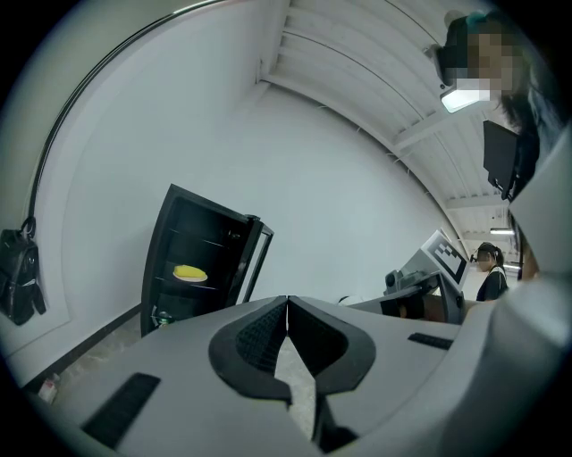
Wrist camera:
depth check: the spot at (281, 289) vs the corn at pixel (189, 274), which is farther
The spot at (281, 289) is further.
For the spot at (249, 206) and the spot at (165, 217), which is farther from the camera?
I'd go with the spot at (249, 206).
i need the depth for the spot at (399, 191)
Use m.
Close to 1.71 metres.
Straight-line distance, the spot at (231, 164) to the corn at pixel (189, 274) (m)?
approx 1.05 metres
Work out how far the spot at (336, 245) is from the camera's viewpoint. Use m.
1.40 metres.
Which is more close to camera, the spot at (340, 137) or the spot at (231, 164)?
The closer one is the spot at (231, 164).
